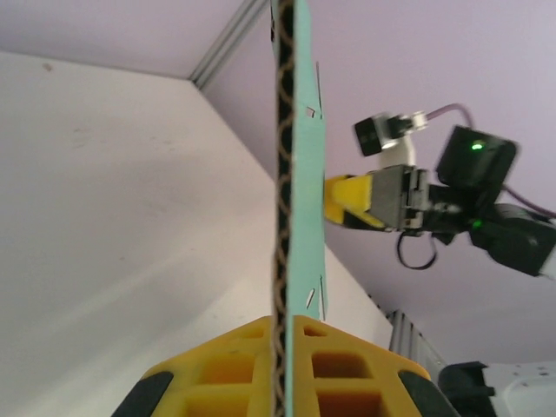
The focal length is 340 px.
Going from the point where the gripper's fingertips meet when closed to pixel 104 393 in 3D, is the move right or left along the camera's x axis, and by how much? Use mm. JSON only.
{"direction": "left", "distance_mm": 144}

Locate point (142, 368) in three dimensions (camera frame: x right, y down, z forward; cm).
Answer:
(-12.4, 14.9, 31.4)

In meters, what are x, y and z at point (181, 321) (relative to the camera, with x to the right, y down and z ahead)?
(-0.104, 0.124, 0.375)

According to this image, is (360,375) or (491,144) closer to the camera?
(360,375)

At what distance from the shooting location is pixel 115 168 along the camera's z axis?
453 millimetres

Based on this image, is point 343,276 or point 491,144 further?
point 343,276

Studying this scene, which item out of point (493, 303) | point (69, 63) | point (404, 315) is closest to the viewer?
point (69, 63)

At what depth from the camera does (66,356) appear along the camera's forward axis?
0.913 ft

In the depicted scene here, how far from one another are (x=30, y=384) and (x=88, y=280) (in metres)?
0.10

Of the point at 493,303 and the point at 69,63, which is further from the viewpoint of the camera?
the point at 493,303

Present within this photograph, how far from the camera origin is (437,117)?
2.143ft

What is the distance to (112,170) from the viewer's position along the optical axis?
0.45 m

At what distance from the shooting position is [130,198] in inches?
17.23

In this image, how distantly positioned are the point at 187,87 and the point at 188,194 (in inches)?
13.57

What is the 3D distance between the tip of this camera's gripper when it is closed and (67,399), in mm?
259

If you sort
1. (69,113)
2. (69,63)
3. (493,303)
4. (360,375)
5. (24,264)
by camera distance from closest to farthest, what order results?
(360,375) < (24,264) < (69,113) < (69,63) < (493,303)

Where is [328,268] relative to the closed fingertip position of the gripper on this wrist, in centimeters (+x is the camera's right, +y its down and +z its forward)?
(10.8, 8.7, 60.1)

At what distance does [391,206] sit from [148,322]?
266mm

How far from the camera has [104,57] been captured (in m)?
0.56

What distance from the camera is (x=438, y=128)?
25.83 inches

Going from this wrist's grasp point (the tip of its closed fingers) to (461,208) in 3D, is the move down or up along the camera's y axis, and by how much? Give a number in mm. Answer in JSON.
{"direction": "up", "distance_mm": 34}

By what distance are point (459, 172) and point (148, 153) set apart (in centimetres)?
42.2

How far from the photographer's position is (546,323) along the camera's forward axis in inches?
26.05

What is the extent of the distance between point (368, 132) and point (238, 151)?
1.390 feet

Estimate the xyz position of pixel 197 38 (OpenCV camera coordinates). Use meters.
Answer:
(-0.157, -0.344, 0.686)

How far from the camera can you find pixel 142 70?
65.1 centimetres

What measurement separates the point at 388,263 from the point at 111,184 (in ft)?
1.92
